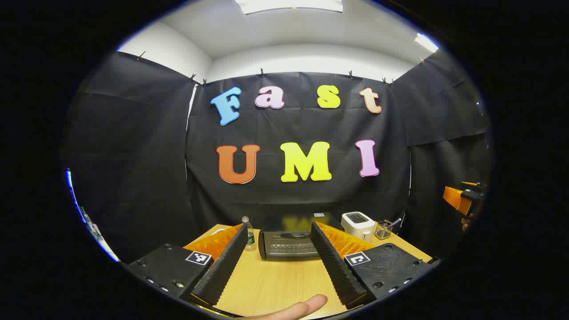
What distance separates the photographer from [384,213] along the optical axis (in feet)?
2.47

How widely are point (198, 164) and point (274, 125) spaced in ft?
2.03

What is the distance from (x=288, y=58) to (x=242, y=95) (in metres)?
0.64

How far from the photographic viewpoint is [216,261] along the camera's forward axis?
63 millimetres

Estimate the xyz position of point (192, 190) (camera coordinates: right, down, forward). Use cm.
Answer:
(-64.9, 22.7, 85.9)

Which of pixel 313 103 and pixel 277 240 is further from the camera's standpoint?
pixel 313 103

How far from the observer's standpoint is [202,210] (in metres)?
0.88

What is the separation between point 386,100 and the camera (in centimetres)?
80.5

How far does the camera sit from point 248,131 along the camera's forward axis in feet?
3.05

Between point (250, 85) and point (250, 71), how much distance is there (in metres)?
0.21

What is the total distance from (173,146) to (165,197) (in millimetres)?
377

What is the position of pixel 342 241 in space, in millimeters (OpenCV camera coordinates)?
(50, 74, 93)

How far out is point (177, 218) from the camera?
0.69 meters

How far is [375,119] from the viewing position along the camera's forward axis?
0.83 metres

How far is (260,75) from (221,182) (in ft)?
3.33

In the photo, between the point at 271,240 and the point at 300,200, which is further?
the point at 300,200

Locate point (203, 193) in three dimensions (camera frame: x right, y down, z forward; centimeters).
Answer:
(-57.1, 24.8, 88.8)

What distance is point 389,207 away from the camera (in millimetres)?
749

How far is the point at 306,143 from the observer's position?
35.88 inches

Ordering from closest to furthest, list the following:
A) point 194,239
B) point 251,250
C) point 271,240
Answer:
1. point 271,240
2. point 251,250
3. point 194,239

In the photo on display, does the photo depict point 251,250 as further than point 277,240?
Yes

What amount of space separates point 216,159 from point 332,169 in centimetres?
78.5

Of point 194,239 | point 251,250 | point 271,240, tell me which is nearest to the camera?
point 271,240
